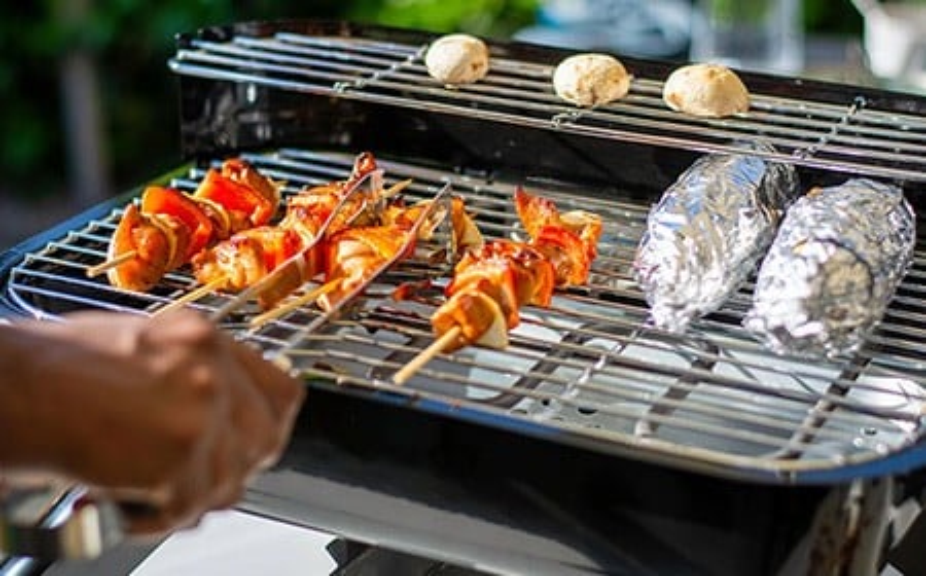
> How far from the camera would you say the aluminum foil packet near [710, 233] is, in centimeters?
129.9 cm
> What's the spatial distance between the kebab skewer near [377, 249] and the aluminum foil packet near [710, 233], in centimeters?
19.1 cm
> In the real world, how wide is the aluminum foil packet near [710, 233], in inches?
2.6 in
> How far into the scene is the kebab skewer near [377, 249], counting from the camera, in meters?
1.316 m
